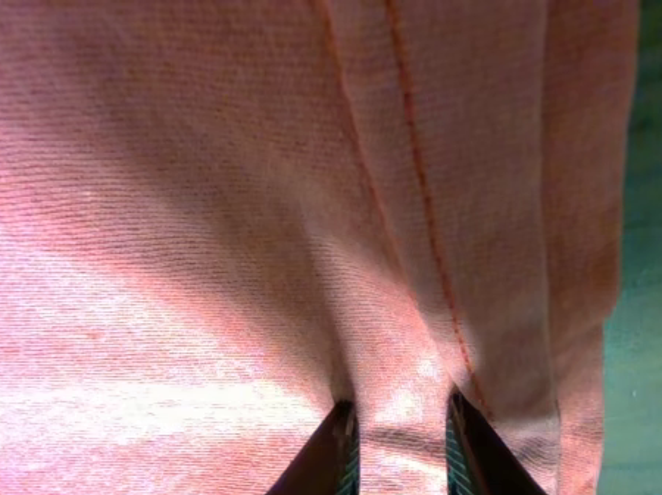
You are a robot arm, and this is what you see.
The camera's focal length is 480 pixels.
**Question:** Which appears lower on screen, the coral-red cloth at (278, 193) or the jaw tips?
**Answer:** the jaw tips

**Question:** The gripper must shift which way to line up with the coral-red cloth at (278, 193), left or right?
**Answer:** left

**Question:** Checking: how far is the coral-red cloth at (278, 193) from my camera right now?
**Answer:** 0.06m

